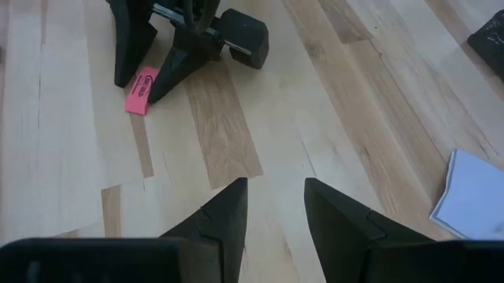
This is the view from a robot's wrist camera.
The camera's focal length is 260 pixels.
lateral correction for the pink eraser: left
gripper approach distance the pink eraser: 14.0 cm
